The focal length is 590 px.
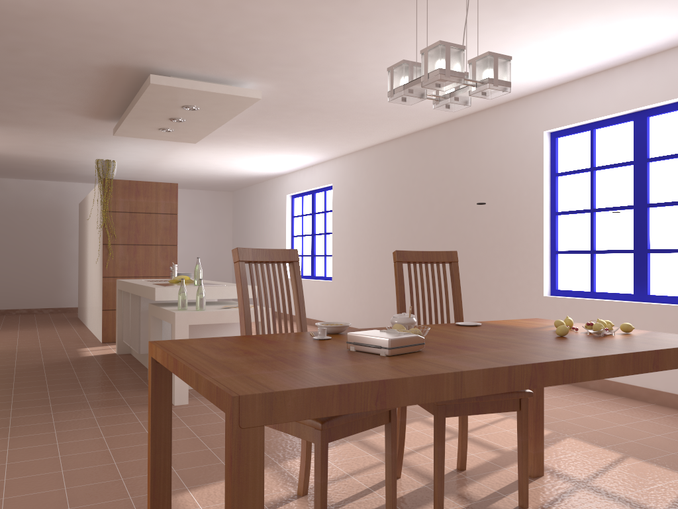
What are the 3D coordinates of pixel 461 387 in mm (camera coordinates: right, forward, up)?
(303, 1451, -328)

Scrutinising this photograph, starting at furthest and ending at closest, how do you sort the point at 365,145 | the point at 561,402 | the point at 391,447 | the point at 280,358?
the point at 365,145
the point at 561,402
the point at 391,447
the point at 280,358

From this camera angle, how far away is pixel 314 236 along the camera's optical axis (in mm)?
9386

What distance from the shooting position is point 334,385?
1.28 meters

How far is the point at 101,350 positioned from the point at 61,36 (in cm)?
372

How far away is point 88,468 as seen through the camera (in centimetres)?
285

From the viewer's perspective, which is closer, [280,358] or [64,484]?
[280,358]

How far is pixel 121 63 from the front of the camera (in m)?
4.46

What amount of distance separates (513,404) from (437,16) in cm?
238

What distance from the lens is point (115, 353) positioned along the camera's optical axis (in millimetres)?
6343

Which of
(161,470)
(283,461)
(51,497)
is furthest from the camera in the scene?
(283,461)

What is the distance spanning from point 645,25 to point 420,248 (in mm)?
3453

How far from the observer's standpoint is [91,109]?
19.0ft

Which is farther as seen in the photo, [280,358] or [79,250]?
[79,250]

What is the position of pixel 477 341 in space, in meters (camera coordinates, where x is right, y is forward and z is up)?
(0.47, 1.98, -0.29)

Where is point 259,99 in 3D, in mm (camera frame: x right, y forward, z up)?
(-667, 4909, 1298)

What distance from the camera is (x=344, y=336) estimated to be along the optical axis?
83.1 inches

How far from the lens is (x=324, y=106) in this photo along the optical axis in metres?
5.67

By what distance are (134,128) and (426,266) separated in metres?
4.27

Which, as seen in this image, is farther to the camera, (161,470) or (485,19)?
(485,19)

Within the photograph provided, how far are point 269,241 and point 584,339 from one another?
905cm

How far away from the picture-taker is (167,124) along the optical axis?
583cm

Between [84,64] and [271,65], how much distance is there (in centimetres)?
143
